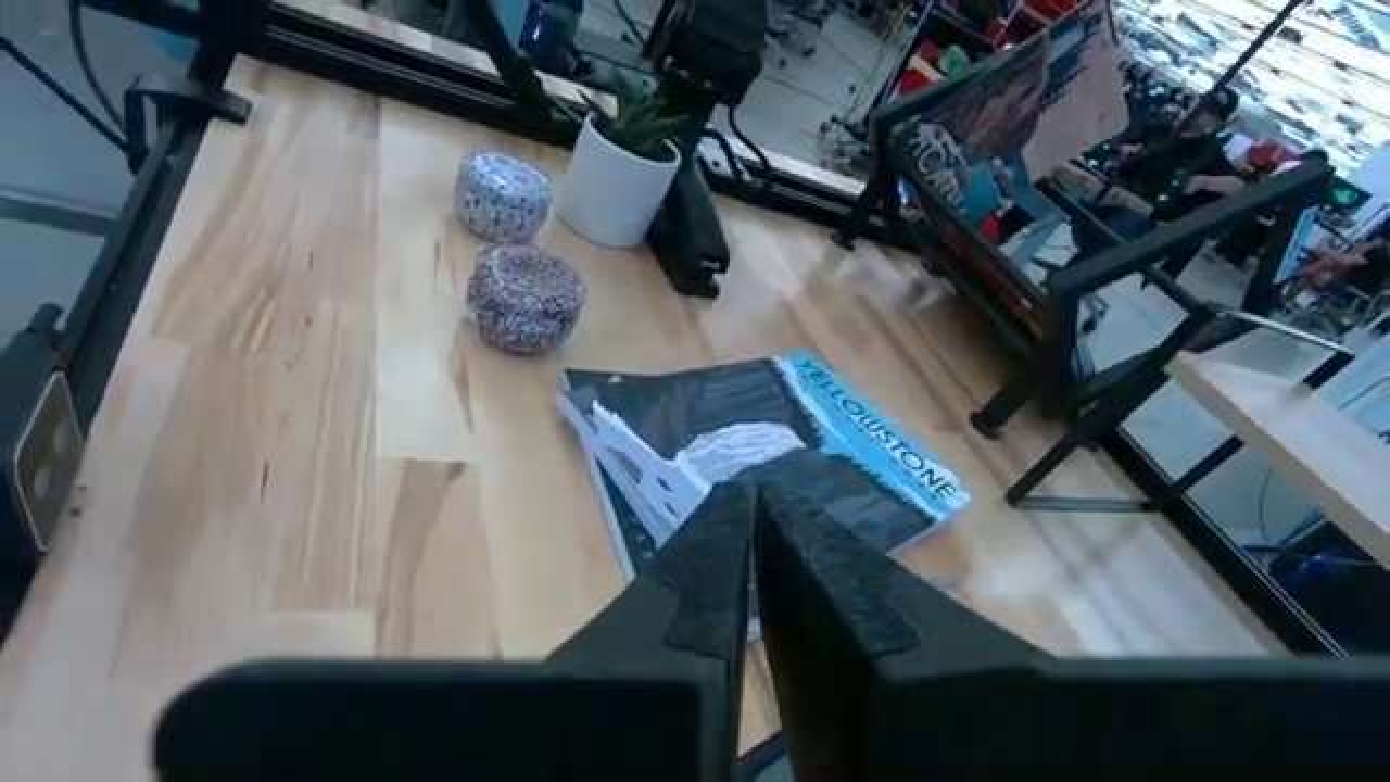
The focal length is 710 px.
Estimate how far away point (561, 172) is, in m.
0.589
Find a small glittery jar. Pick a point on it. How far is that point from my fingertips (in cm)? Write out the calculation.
Where the fingertips would meet: at (759, 510), depth ≈ 10.9 cm
Small glittery jar: at (524, 283), depth ≈ 37.4 cm
Ahead = object depth − fingertip depth = 37.4 − 10.9 = 26.5 cm
Right of the fingertips ≈ -9.9 cm
Down from the fingertips ≈ -7.5 cm
Straight-line distance = √(ahead² + right² + down²) = √(26.5² + (-9.9)² + (-7.5)²) = 29.3 cm
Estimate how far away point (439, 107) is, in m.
0.574
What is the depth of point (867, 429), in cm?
44.8
